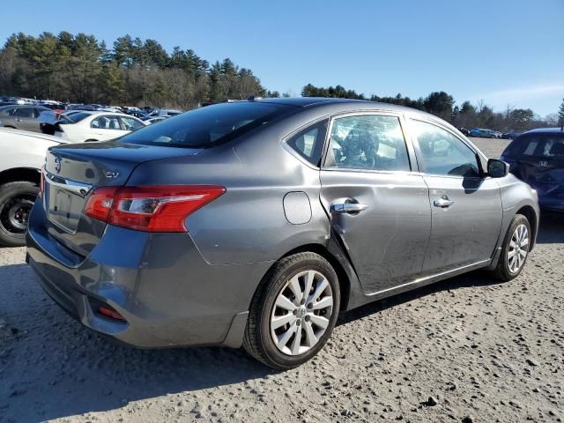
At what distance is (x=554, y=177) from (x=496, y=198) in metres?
3.54

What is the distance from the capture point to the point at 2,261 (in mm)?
4418

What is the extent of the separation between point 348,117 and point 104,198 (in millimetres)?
1708

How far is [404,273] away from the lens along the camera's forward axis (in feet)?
11.1

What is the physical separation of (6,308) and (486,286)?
13.8 ft

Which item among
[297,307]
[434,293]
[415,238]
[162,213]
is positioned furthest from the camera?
[434,293]

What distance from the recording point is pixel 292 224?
2.60 metres

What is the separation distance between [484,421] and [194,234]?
1.80 meters

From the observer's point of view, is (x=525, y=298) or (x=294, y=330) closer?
(x=294, y=330)

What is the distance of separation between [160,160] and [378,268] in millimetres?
1639

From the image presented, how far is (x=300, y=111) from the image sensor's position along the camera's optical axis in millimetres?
2994

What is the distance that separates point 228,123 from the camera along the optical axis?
298 centimetres

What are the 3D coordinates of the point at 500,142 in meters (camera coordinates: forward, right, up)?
(51.44, 24.34, 7.69)

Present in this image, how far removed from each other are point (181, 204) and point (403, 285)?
1.91 metres

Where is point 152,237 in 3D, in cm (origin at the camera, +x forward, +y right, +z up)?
(221, -62, -12)

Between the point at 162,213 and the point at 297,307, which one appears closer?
the point at 162,213

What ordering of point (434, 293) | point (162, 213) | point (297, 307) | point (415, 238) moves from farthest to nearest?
1. point (434, 293)
2. point (415, 238)
3. point (297, 307)
4. point (162, 213)

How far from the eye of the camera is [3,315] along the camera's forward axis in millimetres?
3312

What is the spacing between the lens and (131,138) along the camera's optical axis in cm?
319

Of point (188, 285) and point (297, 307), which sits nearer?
point (188, 285)

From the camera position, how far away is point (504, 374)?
9.57ft

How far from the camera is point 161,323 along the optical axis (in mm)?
2293

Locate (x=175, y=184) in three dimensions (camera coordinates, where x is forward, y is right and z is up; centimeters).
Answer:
(228, -52, 13)
